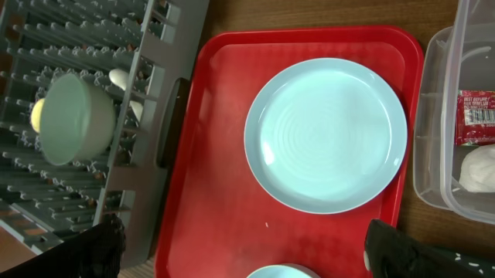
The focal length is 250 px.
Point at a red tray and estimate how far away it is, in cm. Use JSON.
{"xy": [230, 232], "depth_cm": 34.5}
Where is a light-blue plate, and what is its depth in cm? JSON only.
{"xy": [326, 130], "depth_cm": 30.7}
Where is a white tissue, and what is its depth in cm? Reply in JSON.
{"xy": [476, 181], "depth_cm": 21.7}
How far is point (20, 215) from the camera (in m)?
0.40
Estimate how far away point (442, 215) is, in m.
0.25
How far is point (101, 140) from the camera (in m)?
0.33
